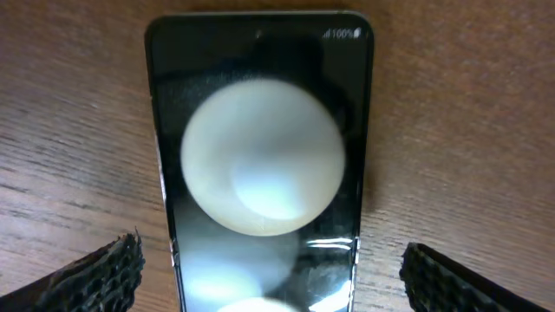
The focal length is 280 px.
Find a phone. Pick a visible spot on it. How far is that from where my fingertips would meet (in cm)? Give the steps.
Where the fingertips would meet: pixel (275, 256), depth: about 9.5 cm
Phone: pixel (261, 74), depth: about 9.3 cm
Ahead = object depth - fingertip depth = 9.3 - 9.5 = -0.2 cm
Right of the fingertips: about -0.5 cm
Down from the fingertips: about -6.1 cm
Total distance = sqrt(ahead^2 + right^2 + down^2) = sqrt((-0.2)^2 + (-0.5)^2 + (-6.1)^2) = 6.1 cm
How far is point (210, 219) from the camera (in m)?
0.107
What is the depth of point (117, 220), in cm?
11.5
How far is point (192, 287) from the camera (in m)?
0.117
